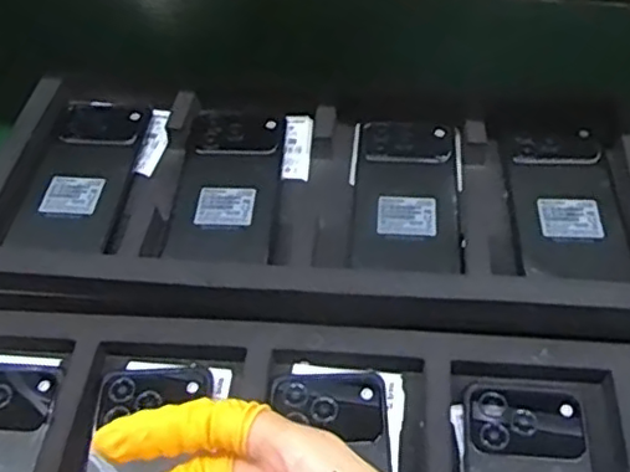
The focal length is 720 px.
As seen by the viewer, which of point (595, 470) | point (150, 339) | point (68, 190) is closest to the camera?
point (595, 470)

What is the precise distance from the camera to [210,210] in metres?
0.52

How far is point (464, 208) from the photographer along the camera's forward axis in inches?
20.19

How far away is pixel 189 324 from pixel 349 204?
14.3 centimetres

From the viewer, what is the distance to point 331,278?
1.531ft

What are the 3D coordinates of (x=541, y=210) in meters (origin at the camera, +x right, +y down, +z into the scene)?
(0.160, -0.018, 0.509)

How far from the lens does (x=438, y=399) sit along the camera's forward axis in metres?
0.45

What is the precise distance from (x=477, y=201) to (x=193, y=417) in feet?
1.04

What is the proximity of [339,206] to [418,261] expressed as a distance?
0.254 ft

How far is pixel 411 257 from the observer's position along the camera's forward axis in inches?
18.93

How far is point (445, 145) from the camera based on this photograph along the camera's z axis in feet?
1.83

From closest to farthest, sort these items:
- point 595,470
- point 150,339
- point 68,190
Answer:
point 595,470
point 150,339
point 68,190

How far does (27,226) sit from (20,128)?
9.2 cm

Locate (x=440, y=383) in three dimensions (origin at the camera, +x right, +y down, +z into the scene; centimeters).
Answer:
(8.0, 9.4, 45.8)

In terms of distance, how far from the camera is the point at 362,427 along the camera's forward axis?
451 mm

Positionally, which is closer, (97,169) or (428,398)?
(428,398)

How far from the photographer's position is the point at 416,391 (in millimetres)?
463

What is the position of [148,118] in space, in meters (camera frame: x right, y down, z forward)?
(-0.136, -0.096, 0.591)

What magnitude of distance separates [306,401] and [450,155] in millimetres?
218

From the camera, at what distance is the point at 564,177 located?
0.53m

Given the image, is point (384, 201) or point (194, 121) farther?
point (194, 121)

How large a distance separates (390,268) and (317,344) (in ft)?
0.23

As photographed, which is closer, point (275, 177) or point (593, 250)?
point (593, 250)
